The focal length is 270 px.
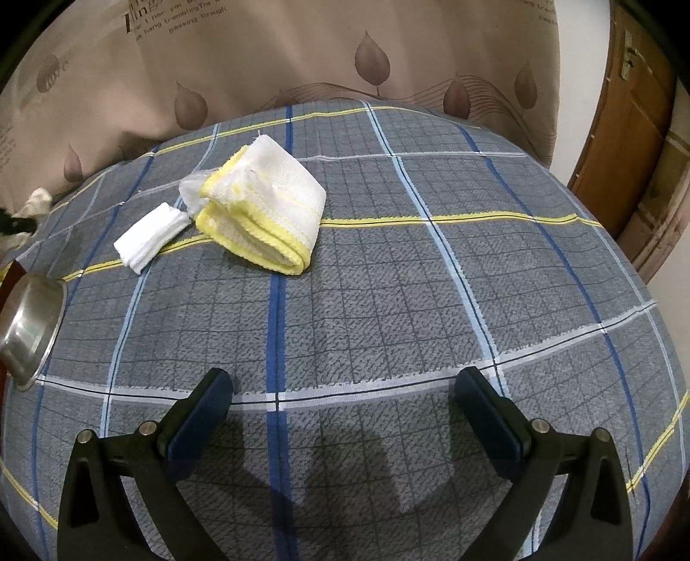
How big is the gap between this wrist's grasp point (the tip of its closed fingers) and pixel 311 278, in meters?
0.050

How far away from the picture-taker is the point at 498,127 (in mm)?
353

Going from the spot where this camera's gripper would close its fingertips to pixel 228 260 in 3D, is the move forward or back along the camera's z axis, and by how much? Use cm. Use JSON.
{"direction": "forward", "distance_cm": 2.3}

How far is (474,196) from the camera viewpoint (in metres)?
0.192

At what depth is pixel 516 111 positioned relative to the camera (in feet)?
0.963

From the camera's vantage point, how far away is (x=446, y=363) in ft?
0.371

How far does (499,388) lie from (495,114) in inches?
18.65

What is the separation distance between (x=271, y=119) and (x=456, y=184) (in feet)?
0.821

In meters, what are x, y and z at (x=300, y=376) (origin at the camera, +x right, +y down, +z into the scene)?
(-0.019, 0.036, 0.111)

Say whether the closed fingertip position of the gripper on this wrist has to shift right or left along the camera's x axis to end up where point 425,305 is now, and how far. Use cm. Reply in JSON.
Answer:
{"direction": "right", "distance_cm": 4.1}

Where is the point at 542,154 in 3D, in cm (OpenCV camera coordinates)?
(33.9, -23.7, 31.2)

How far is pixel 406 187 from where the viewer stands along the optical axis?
0.653 ft

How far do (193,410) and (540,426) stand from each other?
0.109 metres

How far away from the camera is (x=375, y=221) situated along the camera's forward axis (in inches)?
6.86

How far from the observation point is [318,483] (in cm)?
8.2

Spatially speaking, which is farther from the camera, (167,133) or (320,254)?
(167,133)

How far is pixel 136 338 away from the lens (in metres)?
0.119

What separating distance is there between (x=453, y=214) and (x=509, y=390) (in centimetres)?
12.9

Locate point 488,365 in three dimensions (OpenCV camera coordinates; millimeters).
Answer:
(70, 35, 111)

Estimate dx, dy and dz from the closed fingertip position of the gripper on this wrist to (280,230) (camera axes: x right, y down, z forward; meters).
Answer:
(-0.033, -0.069, 0.002)

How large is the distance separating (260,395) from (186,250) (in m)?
0.118

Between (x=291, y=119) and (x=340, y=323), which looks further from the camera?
(x=291, y=119)

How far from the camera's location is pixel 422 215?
17.8 cm

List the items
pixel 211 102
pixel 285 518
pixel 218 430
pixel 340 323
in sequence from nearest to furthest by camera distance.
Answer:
1. pixel 285 518
2. pixel 218 430
3. pixel 340 323
4. pixel 211 102

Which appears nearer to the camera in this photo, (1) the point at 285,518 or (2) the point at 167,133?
(1) the point at 285,518

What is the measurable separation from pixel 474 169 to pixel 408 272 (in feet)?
0.527

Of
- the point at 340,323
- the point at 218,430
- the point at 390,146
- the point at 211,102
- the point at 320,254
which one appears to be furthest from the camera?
the point at 211,102
